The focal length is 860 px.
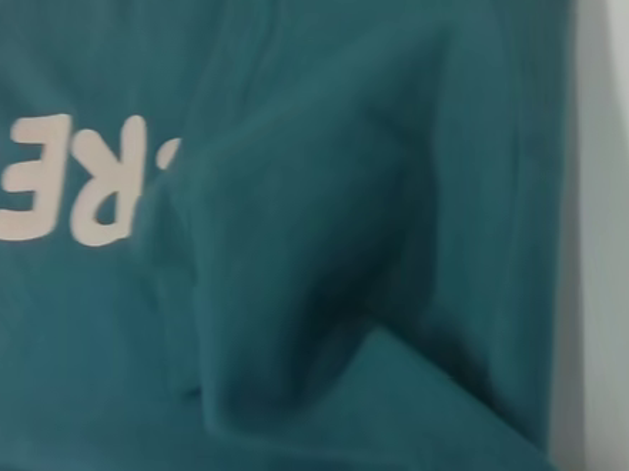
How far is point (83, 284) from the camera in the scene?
1.038 ft

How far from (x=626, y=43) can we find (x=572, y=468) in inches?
4.77

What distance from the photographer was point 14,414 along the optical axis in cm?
31.0

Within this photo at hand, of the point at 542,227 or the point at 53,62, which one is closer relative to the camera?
the point at 542,227

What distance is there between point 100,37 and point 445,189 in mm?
175

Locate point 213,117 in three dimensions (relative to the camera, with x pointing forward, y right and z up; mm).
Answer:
(313, -37, 42)

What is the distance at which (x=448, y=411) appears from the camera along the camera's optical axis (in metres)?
0.23

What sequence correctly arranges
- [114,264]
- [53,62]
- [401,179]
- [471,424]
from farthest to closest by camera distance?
[53,62], [114,264], [401,179], [471,424]

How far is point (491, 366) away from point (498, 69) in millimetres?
89

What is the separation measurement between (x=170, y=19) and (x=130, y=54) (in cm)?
2.2

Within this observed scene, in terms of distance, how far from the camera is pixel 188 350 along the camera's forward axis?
0.28 meters

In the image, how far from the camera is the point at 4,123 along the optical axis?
370mm

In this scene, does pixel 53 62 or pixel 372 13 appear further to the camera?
pixel 53 62

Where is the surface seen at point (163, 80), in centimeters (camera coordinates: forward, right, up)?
(33.4, -5.8, 5.9)

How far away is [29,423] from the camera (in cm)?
30.5

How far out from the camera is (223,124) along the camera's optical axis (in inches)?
12.19

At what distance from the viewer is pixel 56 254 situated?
1.077 ft
